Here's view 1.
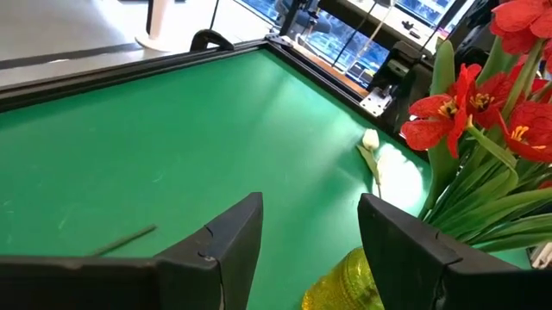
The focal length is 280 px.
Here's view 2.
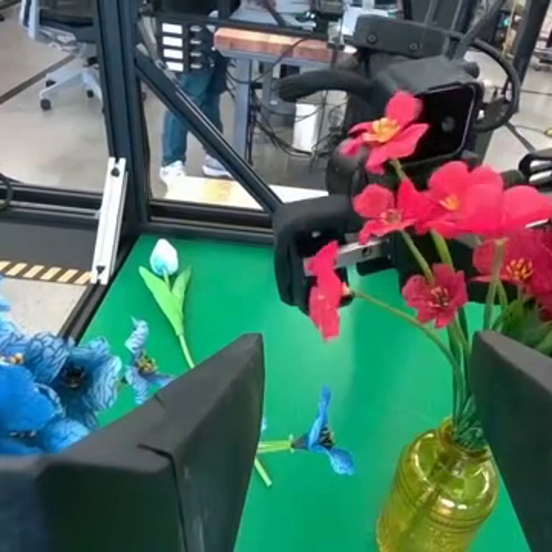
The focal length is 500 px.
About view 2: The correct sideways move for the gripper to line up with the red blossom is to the right.
